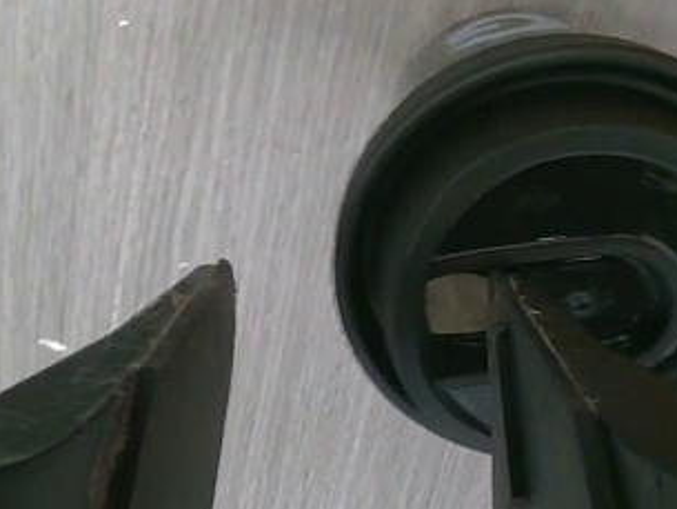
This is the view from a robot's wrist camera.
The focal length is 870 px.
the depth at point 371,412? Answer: 12 in
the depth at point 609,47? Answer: 6 in
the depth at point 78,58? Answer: 10 in
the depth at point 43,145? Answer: 10 in
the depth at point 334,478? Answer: 12 in
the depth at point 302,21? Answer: 9 in
